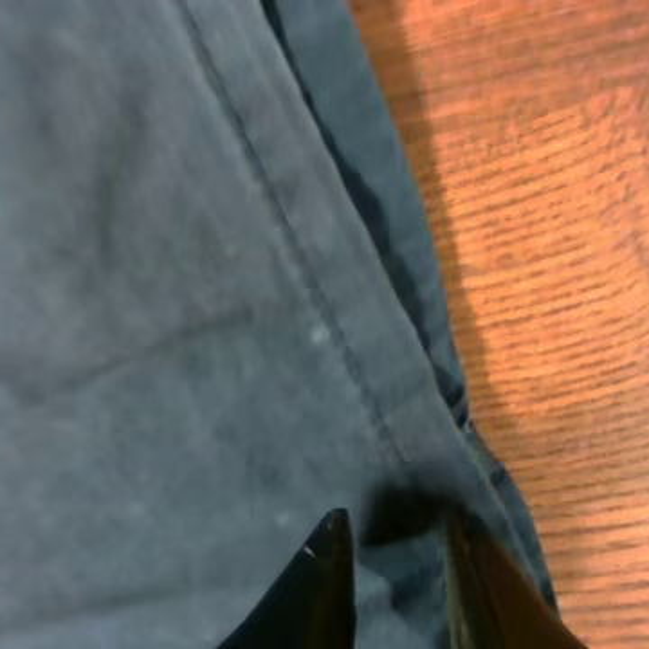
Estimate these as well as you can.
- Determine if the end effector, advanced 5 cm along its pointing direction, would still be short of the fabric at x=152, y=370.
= Nope
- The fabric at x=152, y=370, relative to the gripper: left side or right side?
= left
